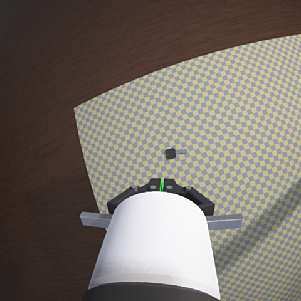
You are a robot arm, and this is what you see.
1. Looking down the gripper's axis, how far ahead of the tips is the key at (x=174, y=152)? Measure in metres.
0.218 metres
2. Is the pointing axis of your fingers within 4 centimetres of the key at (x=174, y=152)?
No
